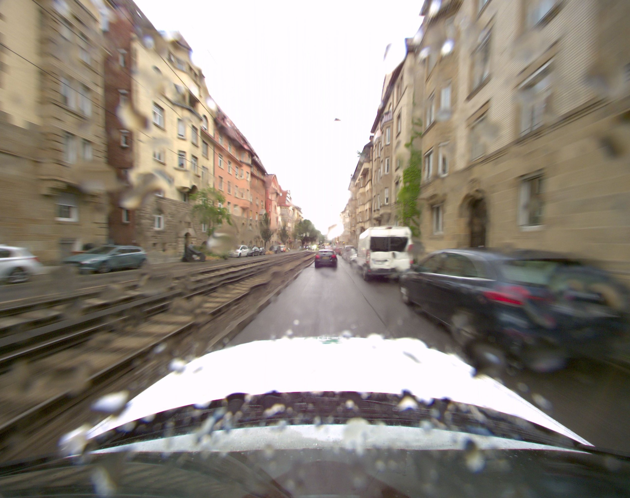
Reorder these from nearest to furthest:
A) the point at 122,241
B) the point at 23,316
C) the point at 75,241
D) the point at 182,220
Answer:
the point at 23,316 → the point at 75,241 → the point at 122,241 → the point at 182,220

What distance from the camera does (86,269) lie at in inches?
465

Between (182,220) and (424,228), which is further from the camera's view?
(182,220)

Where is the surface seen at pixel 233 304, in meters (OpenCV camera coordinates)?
(-2.31, 1.51, 6.34)

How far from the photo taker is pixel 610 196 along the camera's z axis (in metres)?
5.58

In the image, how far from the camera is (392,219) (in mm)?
24902

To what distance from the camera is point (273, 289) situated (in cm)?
824

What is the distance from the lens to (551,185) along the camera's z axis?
23.2 feet

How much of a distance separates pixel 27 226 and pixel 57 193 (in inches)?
90.3

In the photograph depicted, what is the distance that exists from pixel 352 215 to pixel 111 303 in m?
55.8

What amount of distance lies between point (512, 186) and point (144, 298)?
40.5ft

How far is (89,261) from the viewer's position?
1197cm

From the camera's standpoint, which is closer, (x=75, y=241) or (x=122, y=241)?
(x=75, y=241)

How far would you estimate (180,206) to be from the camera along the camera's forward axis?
2587 cm

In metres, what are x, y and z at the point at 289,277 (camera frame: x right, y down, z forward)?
(-1.53, 1.52, 12.09)

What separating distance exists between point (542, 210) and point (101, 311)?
12.0 m

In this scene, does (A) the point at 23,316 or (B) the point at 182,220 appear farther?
(B) the point at 182,220

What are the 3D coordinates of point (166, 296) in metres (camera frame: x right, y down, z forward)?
(-4.42, 1.38, 6.82)

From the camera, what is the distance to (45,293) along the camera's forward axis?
21.2 feet

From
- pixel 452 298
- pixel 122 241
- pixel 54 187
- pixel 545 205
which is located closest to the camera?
pixel 452 298

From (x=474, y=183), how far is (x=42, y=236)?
2305cm

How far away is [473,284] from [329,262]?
45.9 ft

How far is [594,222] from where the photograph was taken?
19.4 ft
